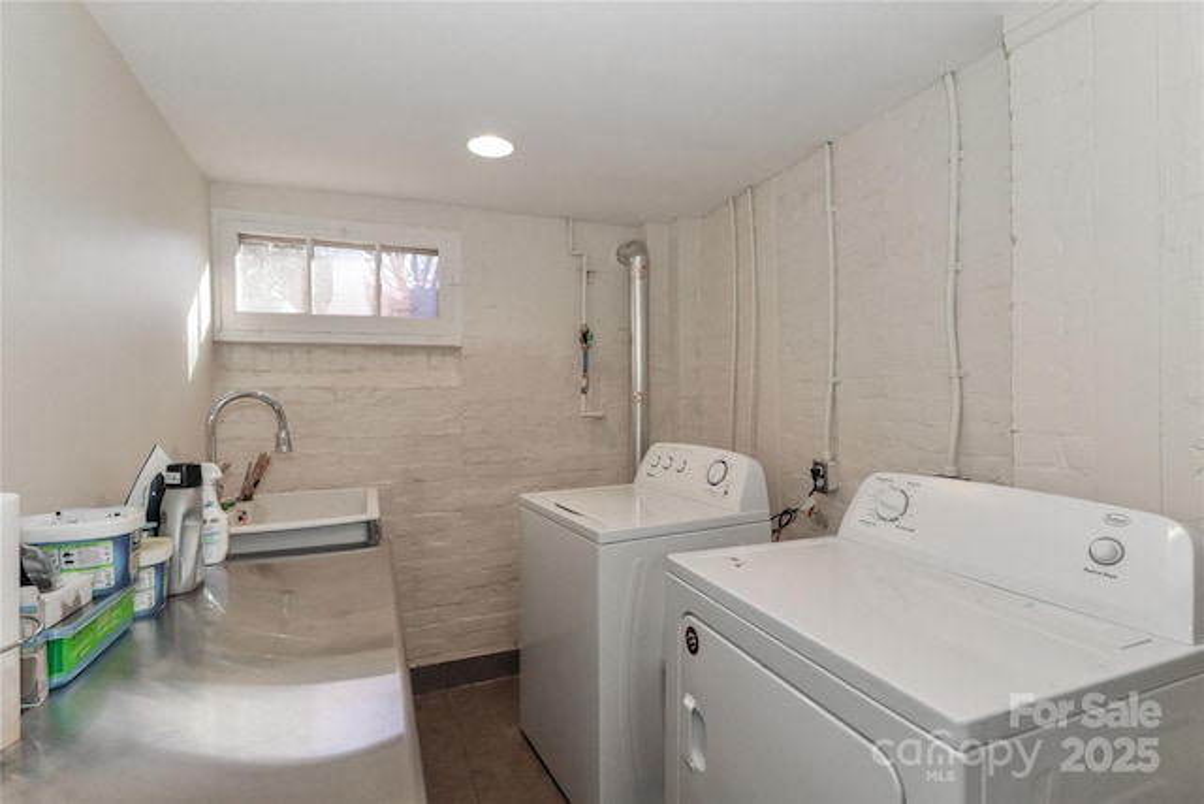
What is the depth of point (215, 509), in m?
1.478
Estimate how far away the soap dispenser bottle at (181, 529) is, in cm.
129.0
